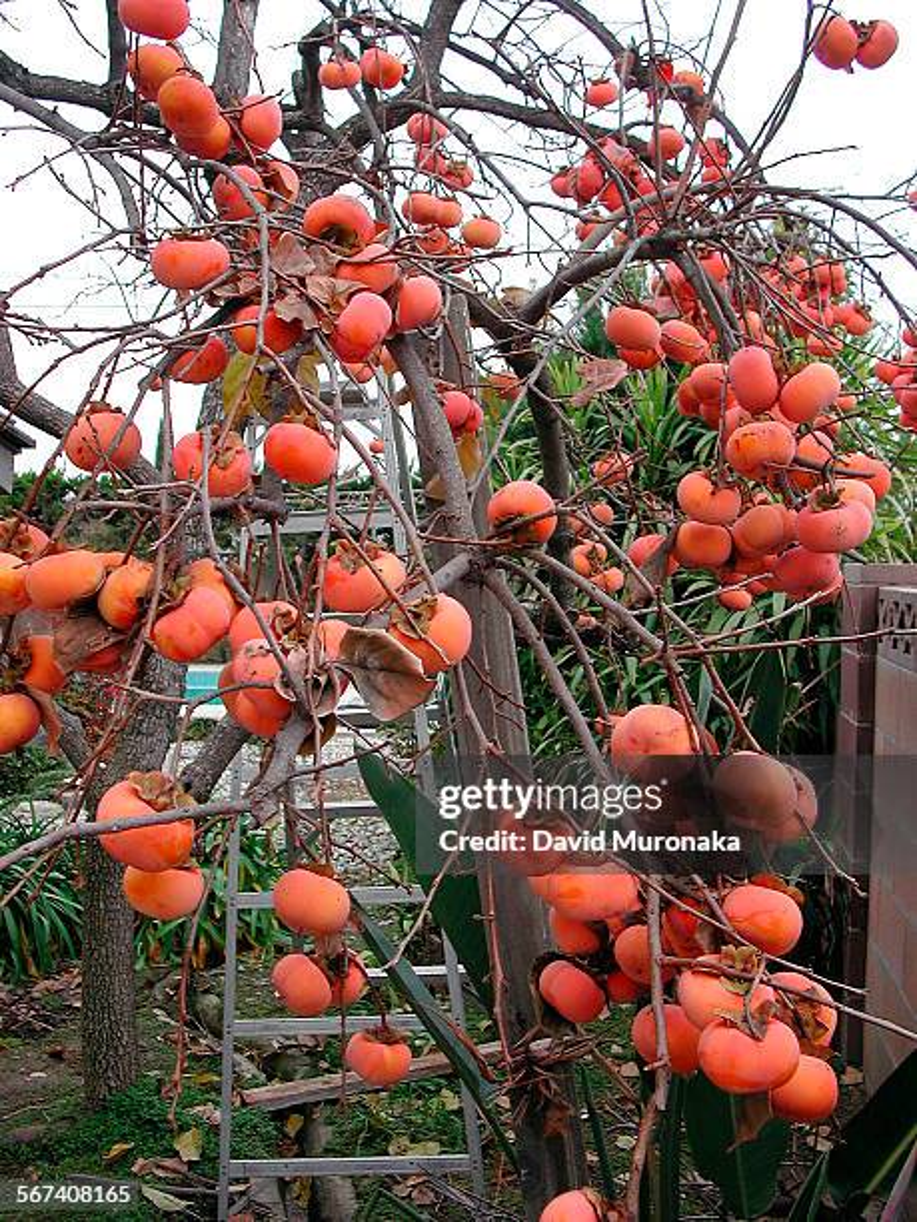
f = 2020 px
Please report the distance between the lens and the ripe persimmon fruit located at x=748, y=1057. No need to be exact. 1.5 m
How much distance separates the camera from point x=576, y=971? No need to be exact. 1.8 m
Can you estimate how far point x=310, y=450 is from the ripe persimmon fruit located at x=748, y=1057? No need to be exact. 0.6 m
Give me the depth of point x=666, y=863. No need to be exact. 1.7 m
